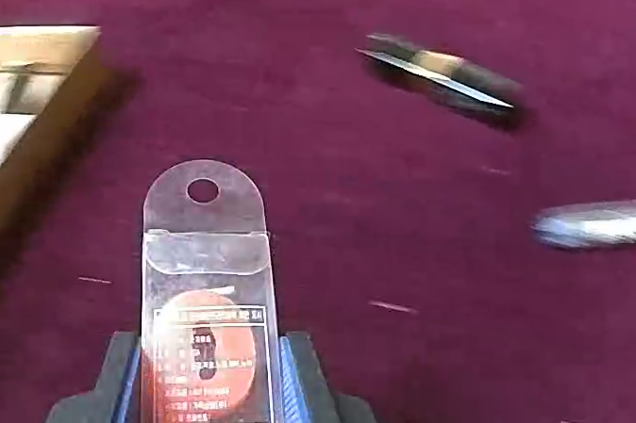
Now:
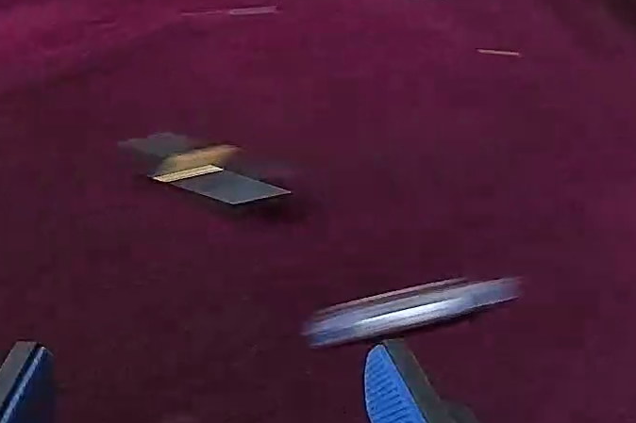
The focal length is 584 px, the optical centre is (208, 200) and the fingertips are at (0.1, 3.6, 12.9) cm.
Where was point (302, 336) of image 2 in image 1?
[528, 237]
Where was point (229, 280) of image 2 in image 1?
[461, 178]
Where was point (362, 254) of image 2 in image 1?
[582, 168]
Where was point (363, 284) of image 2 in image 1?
[582, 197]
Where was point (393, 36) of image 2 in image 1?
out of view
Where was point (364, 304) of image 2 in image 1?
[582, 215]
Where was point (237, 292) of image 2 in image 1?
[468, 190]
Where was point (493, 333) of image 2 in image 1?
out of view
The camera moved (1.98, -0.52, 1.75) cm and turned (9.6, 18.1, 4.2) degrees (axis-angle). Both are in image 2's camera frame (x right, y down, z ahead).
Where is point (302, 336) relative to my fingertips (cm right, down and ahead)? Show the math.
Same point in image 1: (528, 237)
Lens distortion: too large to triangulate
Depth by eye ≈ 19.8 cm
Right of the camera ≈ 3.3 cm
Down from the camera ≈ 4.8 cm
From the fingertips = (right, down, depth) − fingertips = (3.3, 4.8, 19.8) − (0.1, 3.6, 12.9) = (3.2, 1.2, 6.9) cm
Between the fingers? no
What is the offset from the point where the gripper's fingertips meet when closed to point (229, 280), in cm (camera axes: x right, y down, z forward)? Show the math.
Same point in image 1: (461, 178)
Lens distortion: too large to triangulate
Depth by eye ≈ 22.1 cm
Right of the camera = (x − centre x) × depth / focal length = (229 − 208) × 22.1 / 584 = 0.8 cm
Down from the camera = (y − centre y) × depth / focal length = (280 − 200) × 22.1 / 584 = 3.0 cm
From the fingertips = (right, down, depth) − fingertips = (0.8, 3.0, 22.1) − (0.1, 3.6, 12.9) = (0.7, -0.6, 9.2) cm
Between the fingers? no
